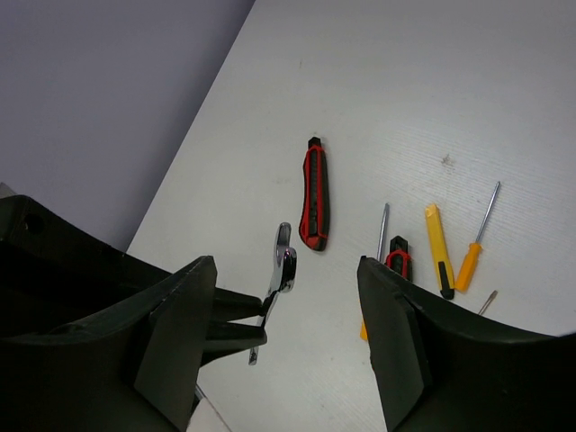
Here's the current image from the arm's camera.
Input: Estimate how far the slim yellow utility knife sits to the left or right of the gripper tips. (in centimeters) Roughly is fine.
Output: Right 16 cm
Input: How much more forward travel do the fingers need to be level with the small screwdriver at (469, 265)? (in centimeters) Roughly is fine.
Output: 11 cm
Input: left or right for the small screwdriver at (469, 265)
Output: Right
